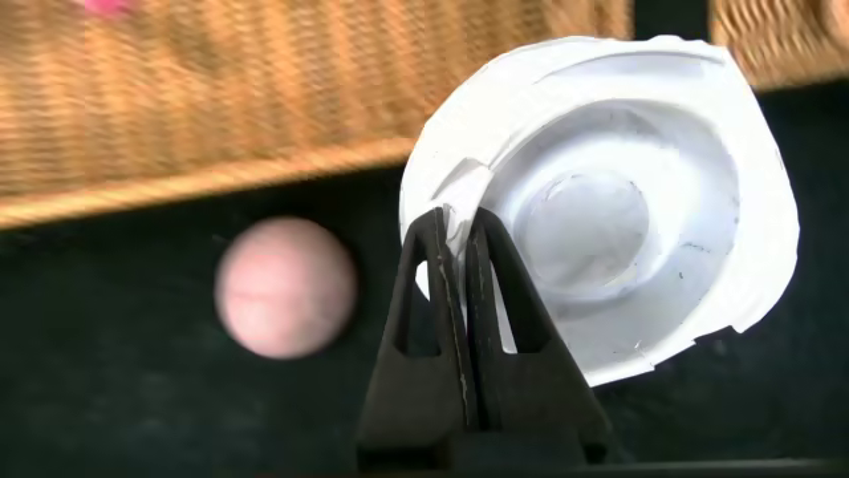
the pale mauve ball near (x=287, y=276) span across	67 millimetres
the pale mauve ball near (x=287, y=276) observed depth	196 millimetres
